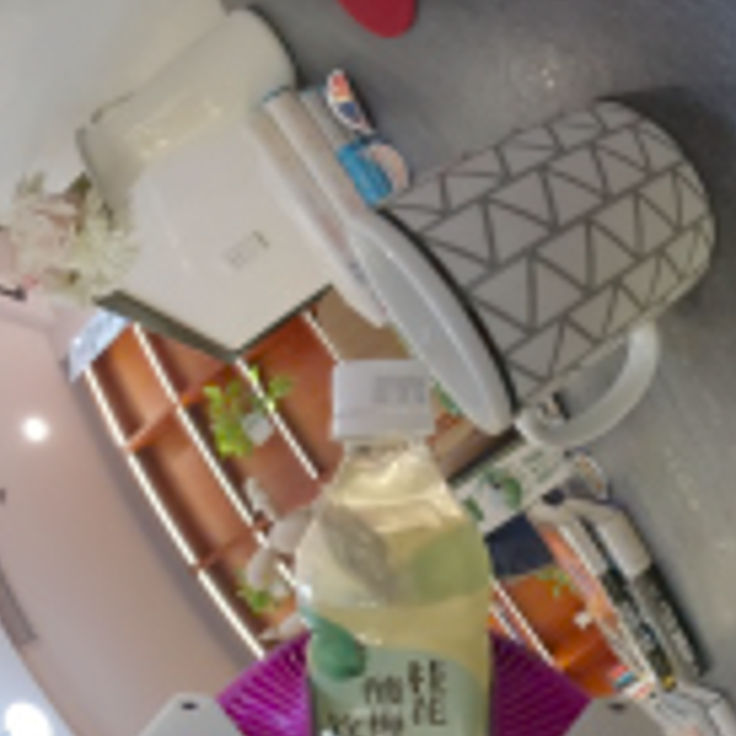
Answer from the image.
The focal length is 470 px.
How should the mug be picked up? By its handle, keeping it upright.
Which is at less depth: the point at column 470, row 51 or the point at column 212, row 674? The point at column 470, row 51
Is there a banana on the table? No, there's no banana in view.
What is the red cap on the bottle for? The bottle's cap is white, not red, and it closes the bottle.
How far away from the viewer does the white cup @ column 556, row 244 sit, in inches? 4.1 in
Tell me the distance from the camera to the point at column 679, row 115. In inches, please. 3.8 in
